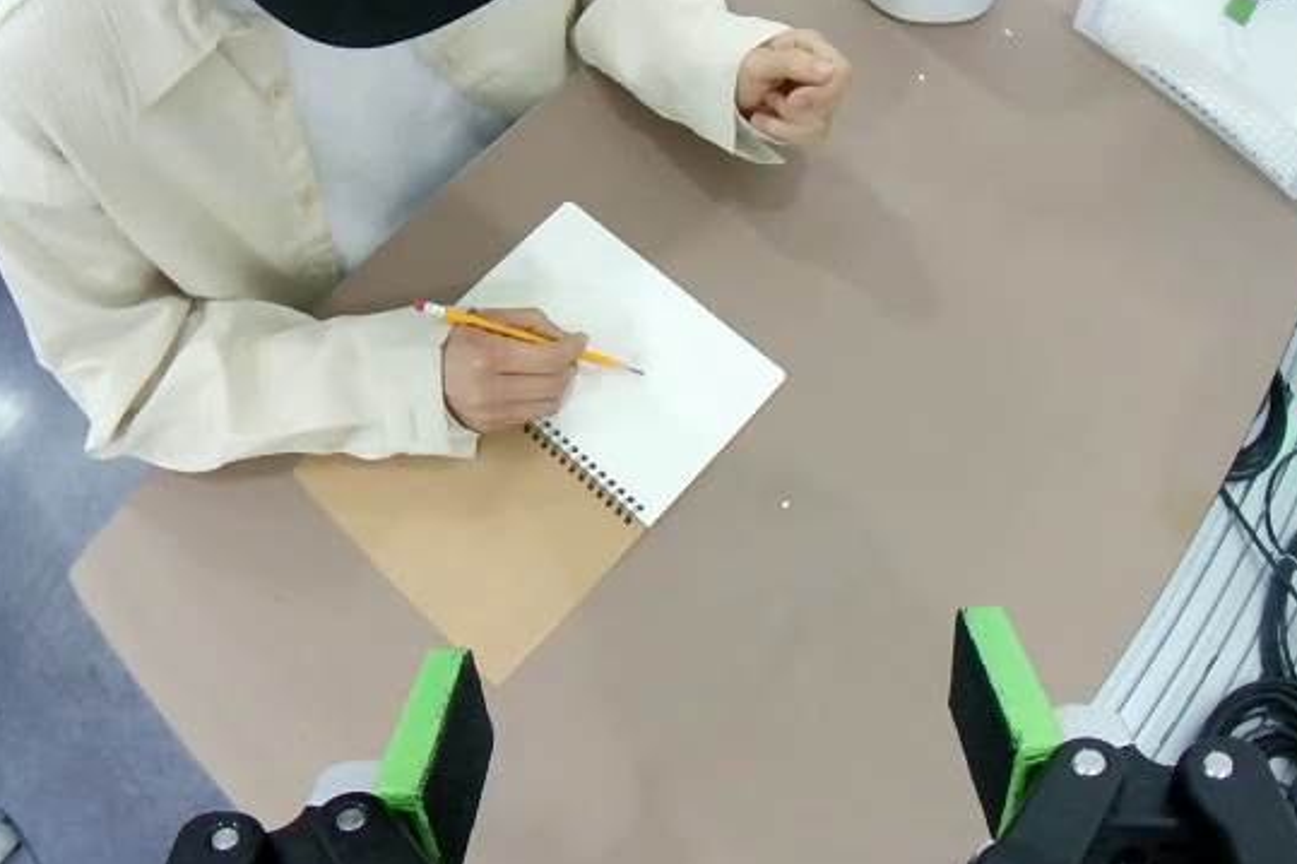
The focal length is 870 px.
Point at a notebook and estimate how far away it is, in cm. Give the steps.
Location: (569, 427)
Opposite edges: (392, 583), (679, 288)
Apparent span = √((679 - 392)² + (583 - 288)²) = 412 px
Real span ≈ 28.1 cm
Depth = focal length · real span / apparent span = 870 · 28.1 / 412 = 59.3 cm
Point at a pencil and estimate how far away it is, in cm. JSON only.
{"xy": [525, 335], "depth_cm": 52.9}
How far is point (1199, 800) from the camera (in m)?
0.079
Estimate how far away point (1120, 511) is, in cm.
54.4
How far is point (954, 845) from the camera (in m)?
0.479
